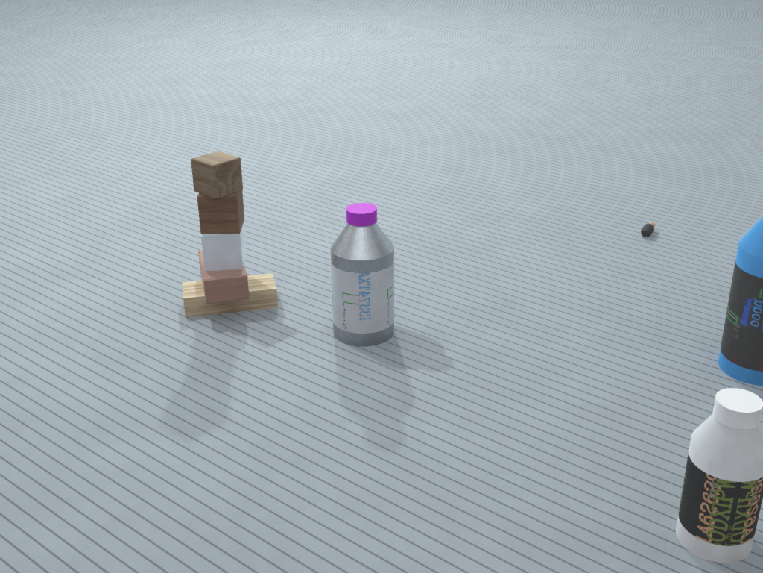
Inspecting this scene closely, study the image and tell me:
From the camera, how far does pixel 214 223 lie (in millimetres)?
947

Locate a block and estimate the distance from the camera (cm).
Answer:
(256,301), 99.1 cm

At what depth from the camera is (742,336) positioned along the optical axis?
2.756 feet

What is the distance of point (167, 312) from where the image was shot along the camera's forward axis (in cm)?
99.1

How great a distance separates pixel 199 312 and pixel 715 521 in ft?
1.860

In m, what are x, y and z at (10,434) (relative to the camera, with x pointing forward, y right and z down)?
(0.787, -0.317, 0.127)

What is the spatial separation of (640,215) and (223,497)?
2.478 feet

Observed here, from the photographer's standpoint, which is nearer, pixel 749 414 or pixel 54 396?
pixel 749 414

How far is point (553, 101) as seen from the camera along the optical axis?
70.67 inches

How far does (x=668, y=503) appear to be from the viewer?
0.698 m

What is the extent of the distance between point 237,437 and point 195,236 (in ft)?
1.522

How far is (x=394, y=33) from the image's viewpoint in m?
2.458

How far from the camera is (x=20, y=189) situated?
4.446 feet

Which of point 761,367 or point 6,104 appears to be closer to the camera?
point 761,367

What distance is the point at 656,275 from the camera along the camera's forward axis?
1.066 metres

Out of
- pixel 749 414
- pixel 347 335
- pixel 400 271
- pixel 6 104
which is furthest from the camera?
pixel 6 104

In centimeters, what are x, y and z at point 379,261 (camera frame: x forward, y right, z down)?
(88.6, -0.2, -2.4)

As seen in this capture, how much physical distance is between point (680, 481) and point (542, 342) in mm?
237
